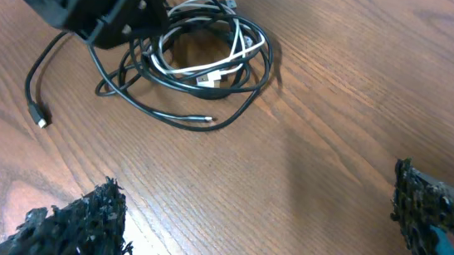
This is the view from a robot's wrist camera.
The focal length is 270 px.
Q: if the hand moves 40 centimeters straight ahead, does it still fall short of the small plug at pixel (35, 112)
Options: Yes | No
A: No
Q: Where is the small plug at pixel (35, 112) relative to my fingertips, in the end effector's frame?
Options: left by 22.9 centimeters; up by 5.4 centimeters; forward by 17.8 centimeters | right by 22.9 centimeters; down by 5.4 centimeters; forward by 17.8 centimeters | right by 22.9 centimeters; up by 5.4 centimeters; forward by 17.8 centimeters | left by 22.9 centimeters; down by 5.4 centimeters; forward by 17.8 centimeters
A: left by 22.9 centimeters; down by 5.4 centimeters; forward by 17.8 centimeters
